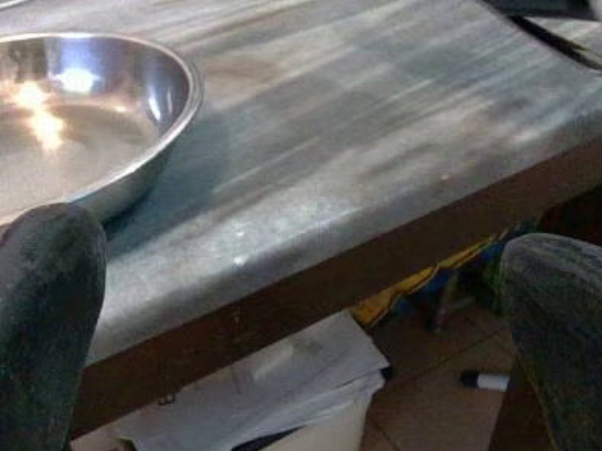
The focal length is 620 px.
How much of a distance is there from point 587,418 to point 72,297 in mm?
70

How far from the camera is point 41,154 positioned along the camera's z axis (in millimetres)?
256

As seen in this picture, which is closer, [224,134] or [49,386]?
[49,386]

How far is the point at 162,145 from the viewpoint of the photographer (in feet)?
0.662

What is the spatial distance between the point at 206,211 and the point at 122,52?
100mm

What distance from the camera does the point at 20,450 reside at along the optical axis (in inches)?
2.72

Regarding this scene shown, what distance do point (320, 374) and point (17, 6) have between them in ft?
1.680

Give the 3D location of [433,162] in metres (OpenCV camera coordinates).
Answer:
(0.053, -0.025, 0.249)

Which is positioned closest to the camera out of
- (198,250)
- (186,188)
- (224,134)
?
(198,250)

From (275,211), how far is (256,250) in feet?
0.068

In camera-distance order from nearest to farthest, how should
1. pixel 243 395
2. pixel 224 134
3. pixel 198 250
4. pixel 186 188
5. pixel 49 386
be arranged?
pixel 49 386 → pixel 198 250 → pixel 186 188 → pixel 224 134 → pixel 243 395

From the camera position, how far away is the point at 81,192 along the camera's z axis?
0.182 m

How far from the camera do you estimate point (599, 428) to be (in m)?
0.078

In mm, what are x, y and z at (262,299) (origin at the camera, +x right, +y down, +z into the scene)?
(-14, 27, 226)

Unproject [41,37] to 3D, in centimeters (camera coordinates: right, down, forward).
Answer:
(-12.1, -8.8, 27.9)

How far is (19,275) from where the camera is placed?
7.3 cm

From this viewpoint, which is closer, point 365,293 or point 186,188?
point 186,188

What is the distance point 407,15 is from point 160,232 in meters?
0.237

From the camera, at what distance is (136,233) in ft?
0.712

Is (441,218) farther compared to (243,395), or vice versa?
(243,395)

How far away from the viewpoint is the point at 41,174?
24.5cm

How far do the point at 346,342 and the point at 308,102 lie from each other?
20.71 inches

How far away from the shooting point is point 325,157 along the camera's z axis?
25.4 cm
